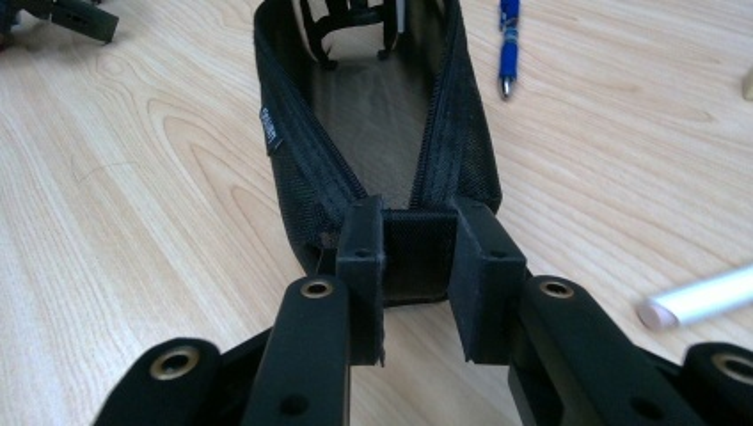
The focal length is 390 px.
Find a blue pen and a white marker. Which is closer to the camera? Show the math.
Blue pen: pixel (510, 39), depth: about 26.7 cm
White marker: pixel (702, 295), depth: about 14.3 cm
Compare the depths: 14.3 < 26.7
Closer to the camera: white marker
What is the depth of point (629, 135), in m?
0.21
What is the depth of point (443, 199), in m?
0.11
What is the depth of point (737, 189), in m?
0.19
